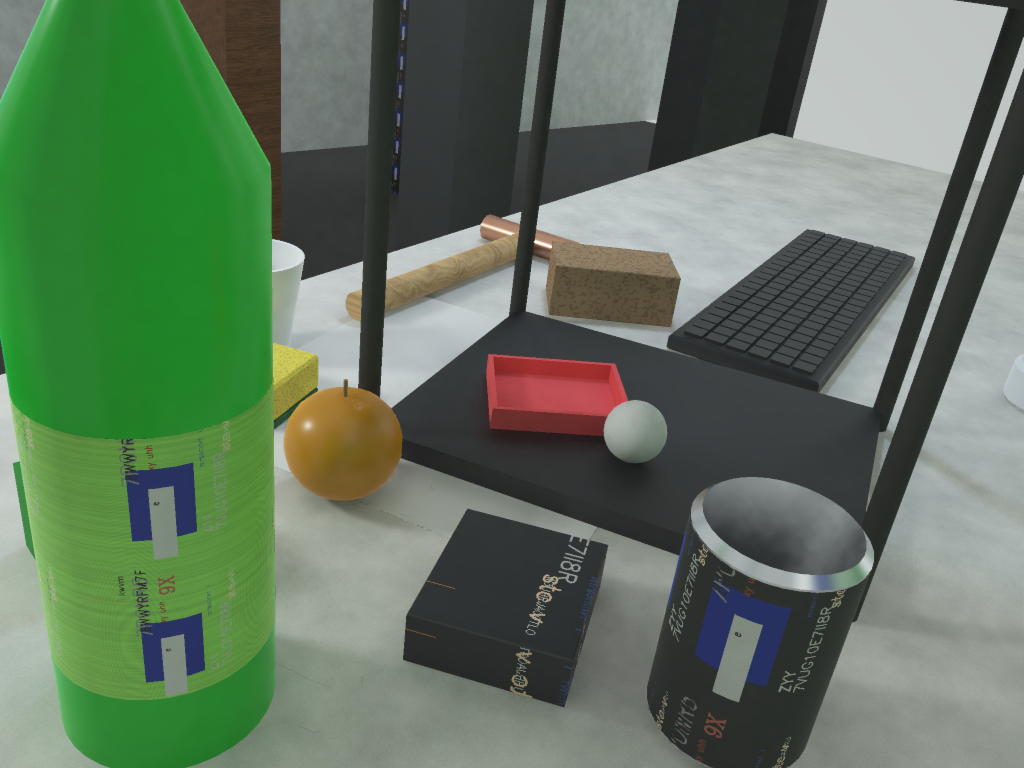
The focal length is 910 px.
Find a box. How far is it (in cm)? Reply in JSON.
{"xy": [611, 284], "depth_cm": 80.7}
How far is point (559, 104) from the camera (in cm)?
478.6
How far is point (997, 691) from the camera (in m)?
0.46
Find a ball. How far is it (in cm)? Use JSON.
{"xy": [635, 431], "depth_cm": 55.8}
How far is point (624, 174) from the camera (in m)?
4.12
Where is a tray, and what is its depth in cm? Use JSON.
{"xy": [551, 394], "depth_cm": 64.6}
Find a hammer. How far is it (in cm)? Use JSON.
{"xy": [458, 265], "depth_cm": 84.4}
